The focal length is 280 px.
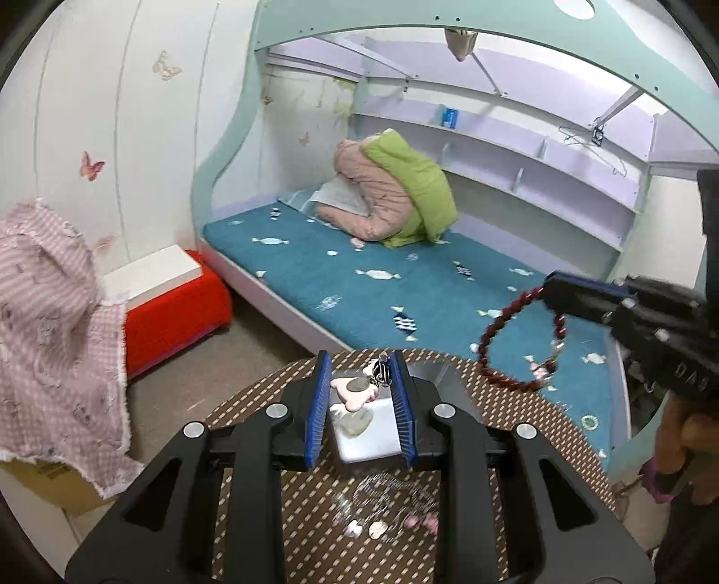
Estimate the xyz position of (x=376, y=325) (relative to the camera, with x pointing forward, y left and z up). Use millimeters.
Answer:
(858, -53, -112)

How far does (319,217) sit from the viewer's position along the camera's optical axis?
147.4 cm

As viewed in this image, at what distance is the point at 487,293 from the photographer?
1.117 metres

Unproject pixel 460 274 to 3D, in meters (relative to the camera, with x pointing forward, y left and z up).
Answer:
(1.220, -0.467, 0.069)

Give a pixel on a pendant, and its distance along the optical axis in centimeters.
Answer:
(380, 375), 12.4 centimeters

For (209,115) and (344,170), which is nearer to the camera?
(209,115)

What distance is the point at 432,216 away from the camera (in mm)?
1289

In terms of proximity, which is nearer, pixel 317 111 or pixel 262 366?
pixel 262 366

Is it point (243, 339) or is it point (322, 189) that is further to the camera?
point (322, 189)

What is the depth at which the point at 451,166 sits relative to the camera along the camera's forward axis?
4.817 ft

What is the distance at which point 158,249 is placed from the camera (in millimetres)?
1071

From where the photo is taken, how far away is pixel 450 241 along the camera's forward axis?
1516 mm

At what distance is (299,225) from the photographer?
137.0cm

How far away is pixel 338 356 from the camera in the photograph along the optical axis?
367 mm

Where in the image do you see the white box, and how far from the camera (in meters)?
(366, 431), 0.278 meters

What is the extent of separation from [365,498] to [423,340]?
64.1 cm

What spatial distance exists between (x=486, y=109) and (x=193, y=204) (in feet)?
5.509

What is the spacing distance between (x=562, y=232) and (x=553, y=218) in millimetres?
102

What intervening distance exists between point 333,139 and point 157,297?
4.779ft

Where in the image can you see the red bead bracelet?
[517, 342]
